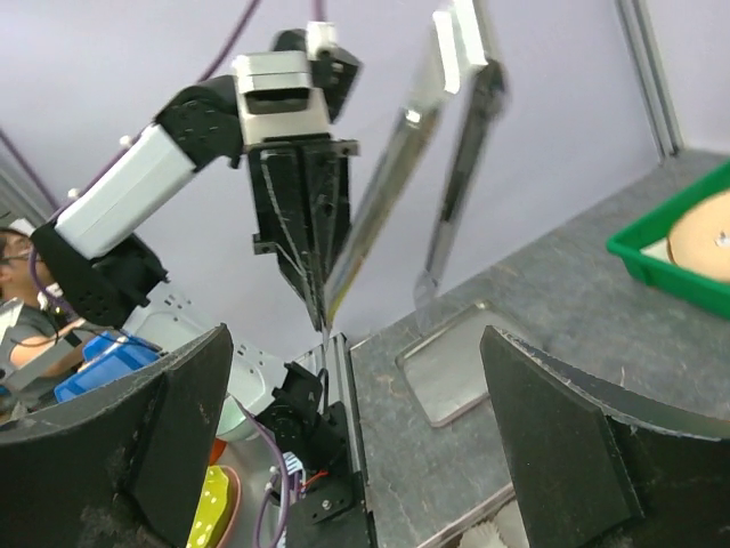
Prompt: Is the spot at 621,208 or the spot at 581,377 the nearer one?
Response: the spot at 581,377

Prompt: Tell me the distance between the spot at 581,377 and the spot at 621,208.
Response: roughly 75.8 cm

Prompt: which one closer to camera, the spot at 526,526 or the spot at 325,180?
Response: the spot at 526,526

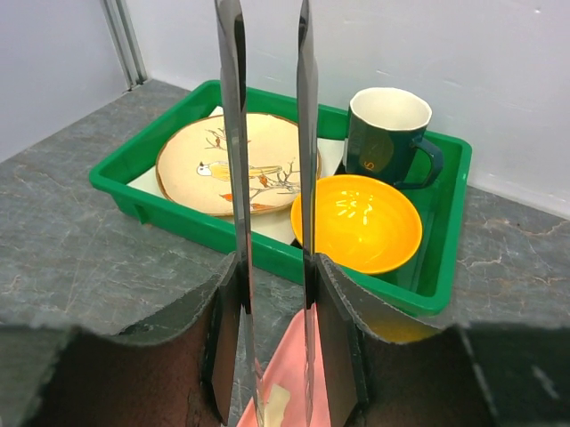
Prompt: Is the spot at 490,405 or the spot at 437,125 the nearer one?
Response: the spot at 490,405

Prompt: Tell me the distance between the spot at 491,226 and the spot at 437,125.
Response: roughly 14.6 cm

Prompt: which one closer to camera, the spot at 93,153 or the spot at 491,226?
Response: the spot at 491,226

